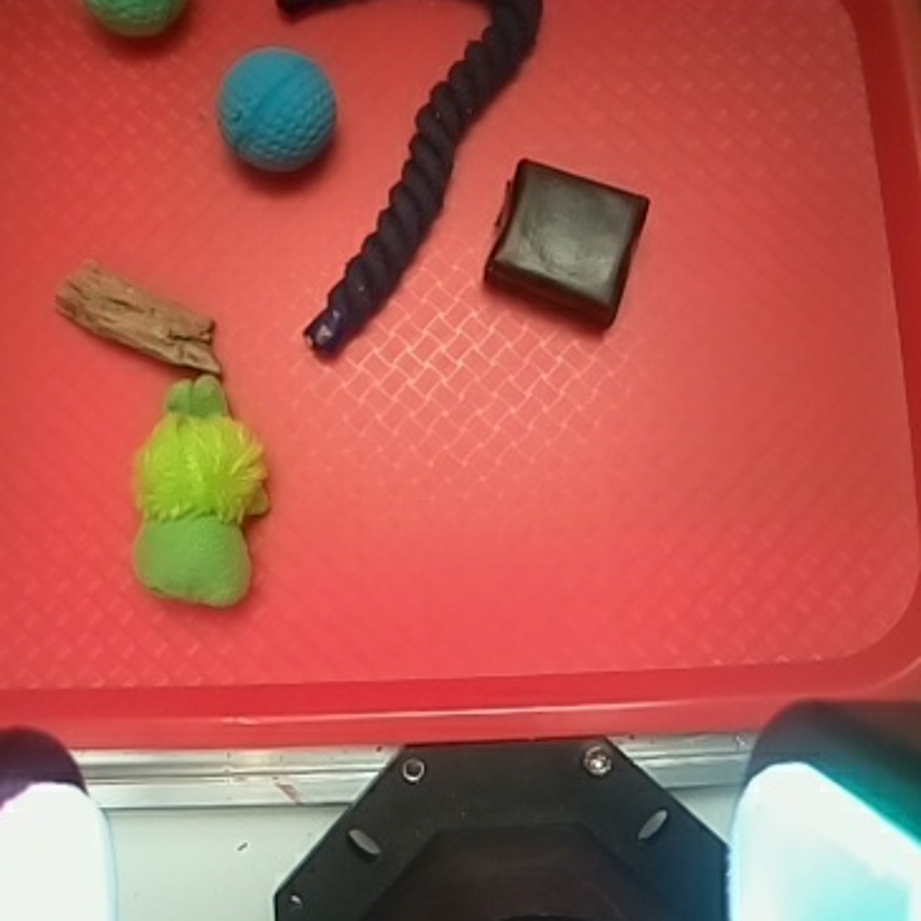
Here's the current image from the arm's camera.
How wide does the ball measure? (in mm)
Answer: 39 millimeters
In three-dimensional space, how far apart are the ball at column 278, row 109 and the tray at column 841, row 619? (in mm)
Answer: 253 millimeters
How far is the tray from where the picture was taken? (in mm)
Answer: 278 millimeters
